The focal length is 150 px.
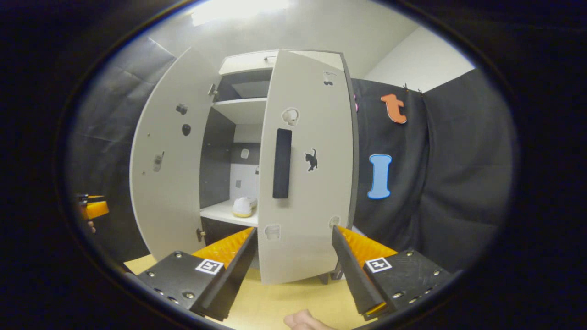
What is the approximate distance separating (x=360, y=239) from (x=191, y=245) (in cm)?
50.2

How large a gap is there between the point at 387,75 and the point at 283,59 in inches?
69.93

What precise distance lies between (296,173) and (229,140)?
0.492 m

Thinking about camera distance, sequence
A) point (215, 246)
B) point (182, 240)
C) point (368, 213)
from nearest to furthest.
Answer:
point (215, 246)
point (182, 240)
point (368, 213)

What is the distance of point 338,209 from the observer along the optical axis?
371 mm

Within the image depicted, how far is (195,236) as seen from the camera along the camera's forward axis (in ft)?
1.183

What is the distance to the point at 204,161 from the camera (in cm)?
45.8

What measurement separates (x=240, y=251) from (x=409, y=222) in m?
1.202

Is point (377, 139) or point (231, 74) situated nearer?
point (231, 74)

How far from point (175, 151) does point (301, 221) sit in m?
0.389

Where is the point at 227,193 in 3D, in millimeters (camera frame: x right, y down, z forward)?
(-331, 140, 671)

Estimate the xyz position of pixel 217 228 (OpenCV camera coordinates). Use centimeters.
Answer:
(-33.3, 29.5, 52.4)

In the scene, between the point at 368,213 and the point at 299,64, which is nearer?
the point at 299,64

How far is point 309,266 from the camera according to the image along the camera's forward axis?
34.3cm

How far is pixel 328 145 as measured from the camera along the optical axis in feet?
1.190

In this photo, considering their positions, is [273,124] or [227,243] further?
[273,124]

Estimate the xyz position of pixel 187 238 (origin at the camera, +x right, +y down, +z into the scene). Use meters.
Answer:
(-0.334, 0.248, 0.320)

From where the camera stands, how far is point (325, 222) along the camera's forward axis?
358 millimetres

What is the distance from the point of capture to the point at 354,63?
4.931 ft

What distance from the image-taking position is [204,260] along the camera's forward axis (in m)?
0.065

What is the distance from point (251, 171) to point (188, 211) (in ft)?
1.269

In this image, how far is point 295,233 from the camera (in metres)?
0.324

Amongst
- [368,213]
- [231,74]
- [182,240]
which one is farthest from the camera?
[368,213]
